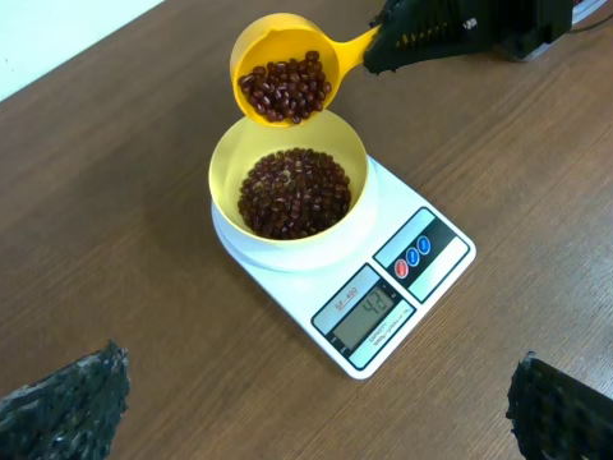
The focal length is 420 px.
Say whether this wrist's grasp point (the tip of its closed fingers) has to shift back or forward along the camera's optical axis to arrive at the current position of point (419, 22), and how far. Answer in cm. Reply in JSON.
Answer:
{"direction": "forward", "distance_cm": 14.4}

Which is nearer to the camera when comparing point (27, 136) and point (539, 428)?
point (539, 428)

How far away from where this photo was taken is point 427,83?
44.3cm

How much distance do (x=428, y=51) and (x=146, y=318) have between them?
30.0 cm

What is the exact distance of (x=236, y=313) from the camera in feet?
1.162

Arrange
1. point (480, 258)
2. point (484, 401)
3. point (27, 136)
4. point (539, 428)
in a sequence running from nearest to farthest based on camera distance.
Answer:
point (539, 428) < point (484, 401) < point (480, 258) < point (27, 136)

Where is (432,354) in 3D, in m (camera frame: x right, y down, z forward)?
(0.102, 0.100, 0.329)

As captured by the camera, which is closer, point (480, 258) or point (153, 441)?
point (153, 441)

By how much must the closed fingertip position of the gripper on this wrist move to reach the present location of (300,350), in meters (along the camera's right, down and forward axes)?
(-0.008, 0.064, 0.242)

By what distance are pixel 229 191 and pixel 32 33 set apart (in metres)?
0.312

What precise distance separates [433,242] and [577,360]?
147 millimetres

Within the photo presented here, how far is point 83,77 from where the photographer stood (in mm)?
480

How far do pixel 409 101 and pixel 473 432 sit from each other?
1.040ft

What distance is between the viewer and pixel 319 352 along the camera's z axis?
336mm

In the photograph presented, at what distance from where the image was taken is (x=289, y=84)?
0.807 feet

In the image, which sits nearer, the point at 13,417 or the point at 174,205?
the point at 13,417

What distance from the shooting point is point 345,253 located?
337 millimetres

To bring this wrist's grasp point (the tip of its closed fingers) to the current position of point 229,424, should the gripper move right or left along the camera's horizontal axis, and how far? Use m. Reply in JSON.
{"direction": "left", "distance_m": 0.062}

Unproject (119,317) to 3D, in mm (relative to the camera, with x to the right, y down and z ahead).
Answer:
(-159, 75, 360)

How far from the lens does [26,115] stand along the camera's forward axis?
461 mm

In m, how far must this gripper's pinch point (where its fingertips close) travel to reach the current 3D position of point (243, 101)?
0.190

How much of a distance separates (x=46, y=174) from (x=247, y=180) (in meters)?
0.224

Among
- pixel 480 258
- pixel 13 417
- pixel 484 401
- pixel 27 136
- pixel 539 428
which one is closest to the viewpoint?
pixel 13 417

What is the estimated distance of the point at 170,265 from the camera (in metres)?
0.376

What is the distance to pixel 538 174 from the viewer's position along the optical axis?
389 mm

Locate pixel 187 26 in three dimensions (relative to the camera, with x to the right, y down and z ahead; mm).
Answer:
(-143, -246, 505)
